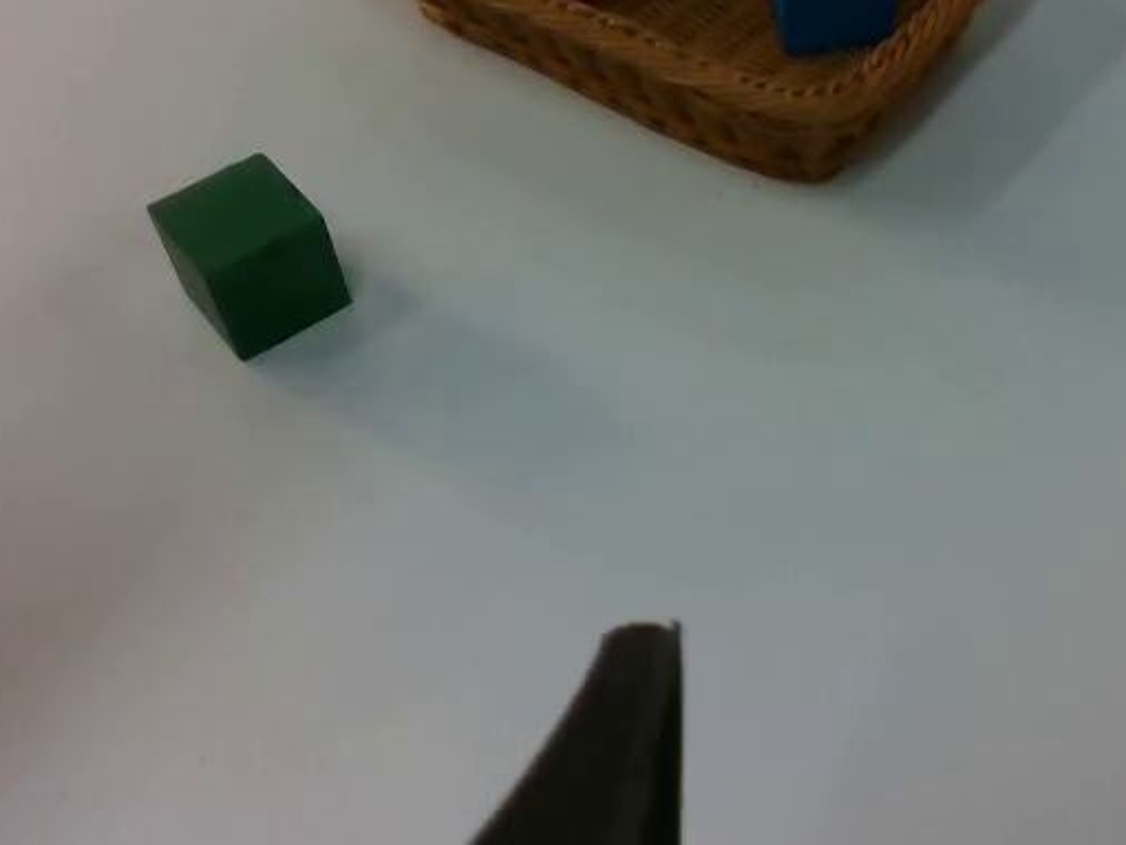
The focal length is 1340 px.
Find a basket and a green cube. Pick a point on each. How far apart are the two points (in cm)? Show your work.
Basket: pixel (714, 95), depth ≈ 53.0 cm
Green cube: pixel (252, 254), depth ≈ 49.4 cm
Difference across the image ≈ 18.1 cm
Depth difference = 53.0 - 49.4 = 3.6 cm
Total distance = sqrt(difference across the image^2 + depth difference^2) = sqrt(18.1^2 + 3.6^2) = 18.5 cm
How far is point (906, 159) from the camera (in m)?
0.582
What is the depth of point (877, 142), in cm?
59.0
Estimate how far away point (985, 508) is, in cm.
46.3
